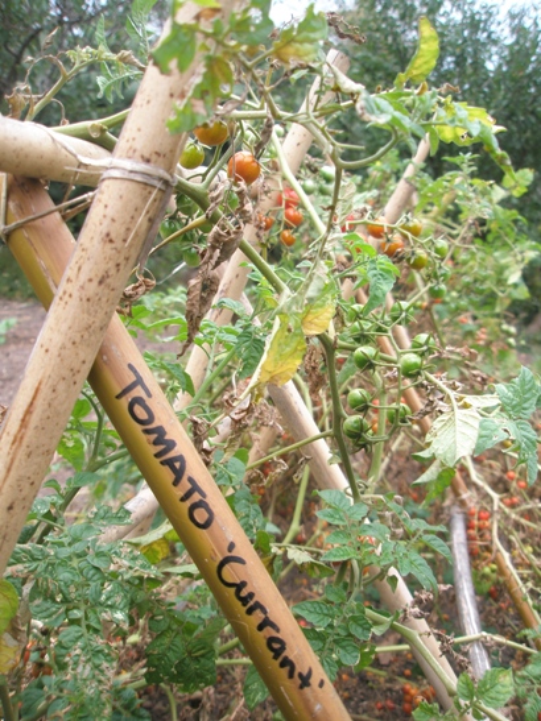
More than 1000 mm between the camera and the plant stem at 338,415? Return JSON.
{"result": false}

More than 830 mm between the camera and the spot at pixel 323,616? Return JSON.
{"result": false}

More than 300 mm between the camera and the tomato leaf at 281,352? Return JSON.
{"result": true}

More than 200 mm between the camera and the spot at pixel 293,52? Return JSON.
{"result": true}

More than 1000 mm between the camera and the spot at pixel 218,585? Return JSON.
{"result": false}

